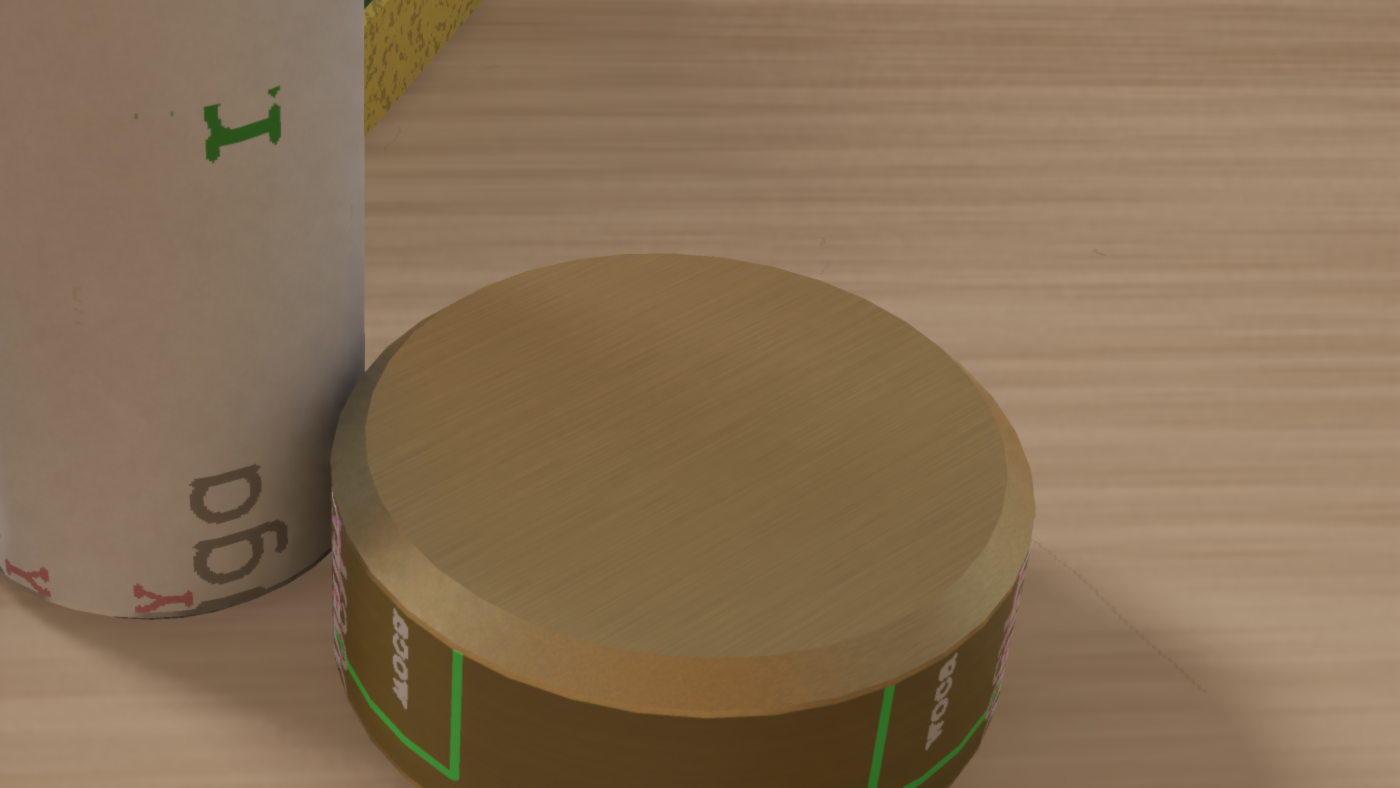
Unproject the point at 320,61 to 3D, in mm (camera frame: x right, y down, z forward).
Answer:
(-42, -37, 277)

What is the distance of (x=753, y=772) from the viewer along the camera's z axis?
0.897 feet

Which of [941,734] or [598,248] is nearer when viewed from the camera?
[941,734]

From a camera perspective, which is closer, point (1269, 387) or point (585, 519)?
point (585, 519)

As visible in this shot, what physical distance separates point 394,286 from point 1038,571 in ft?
0.356

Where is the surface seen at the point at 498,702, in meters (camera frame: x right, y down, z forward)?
(-0.022, 0.034, 0.273)

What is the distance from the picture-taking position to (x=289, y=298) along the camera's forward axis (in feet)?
0.954

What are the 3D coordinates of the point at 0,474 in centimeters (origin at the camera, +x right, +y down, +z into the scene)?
(-8.5, 1.0, 30.1)

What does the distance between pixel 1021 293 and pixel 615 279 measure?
91mm

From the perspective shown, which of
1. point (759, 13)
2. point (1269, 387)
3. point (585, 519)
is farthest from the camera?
point (759, 13)

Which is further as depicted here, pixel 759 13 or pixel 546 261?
pixel 759 13

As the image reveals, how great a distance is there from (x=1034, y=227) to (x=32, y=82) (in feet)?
0.620

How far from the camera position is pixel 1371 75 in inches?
17.88

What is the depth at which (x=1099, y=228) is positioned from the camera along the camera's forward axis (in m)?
0.406

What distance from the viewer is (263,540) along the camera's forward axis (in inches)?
12.17

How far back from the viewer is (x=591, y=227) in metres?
0.394

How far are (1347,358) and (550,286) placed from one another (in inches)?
5.30

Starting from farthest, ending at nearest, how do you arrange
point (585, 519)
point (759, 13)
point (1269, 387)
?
point (759, 13)
point (1269, 387)
point (585, 519)

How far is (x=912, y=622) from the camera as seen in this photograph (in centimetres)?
27.6

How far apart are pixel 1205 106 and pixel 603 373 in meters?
0.175

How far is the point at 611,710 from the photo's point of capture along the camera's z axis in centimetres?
26.7

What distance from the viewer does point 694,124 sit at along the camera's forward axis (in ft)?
1.383
